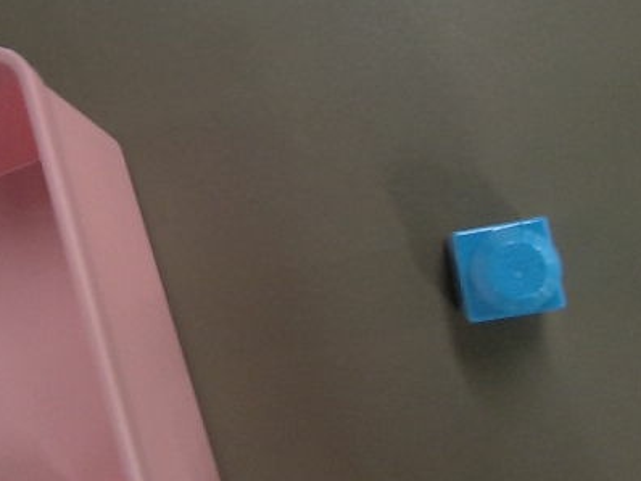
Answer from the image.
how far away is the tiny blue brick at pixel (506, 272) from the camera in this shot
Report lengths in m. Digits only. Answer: 0.235
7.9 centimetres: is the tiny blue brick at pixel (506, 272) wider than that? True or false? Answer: False
